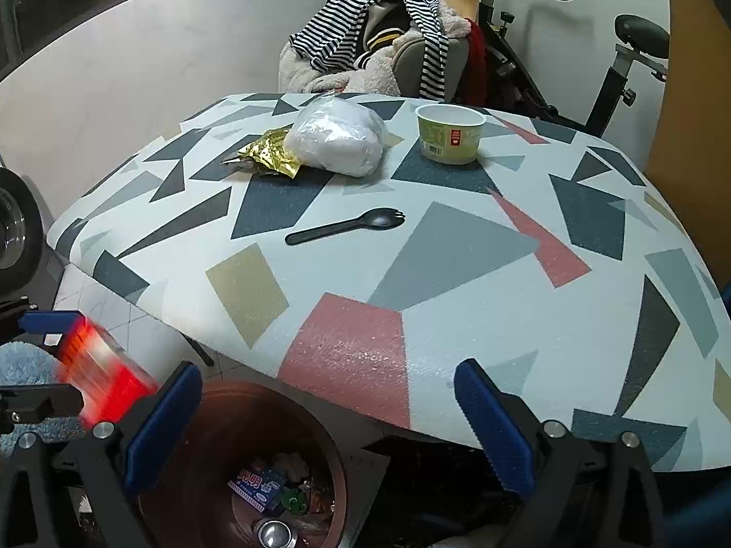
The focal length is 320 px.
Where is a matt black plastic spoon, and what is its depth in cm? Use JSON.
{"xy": [345, 228], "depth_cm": 26.4}
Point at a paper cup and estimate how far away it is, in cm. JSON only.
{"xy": [450, 133], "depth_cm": 30.0}
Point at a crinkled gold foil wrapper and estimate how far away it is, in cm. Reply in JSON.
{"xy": [268, 153], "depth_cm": 33.4}
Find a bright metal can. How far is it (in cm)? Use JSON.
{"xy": [273, 535], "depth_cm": 33.3}
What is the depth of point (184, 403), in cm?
9.3
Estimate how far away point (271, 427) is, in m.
0.413
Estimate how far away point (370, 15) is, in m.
0.671
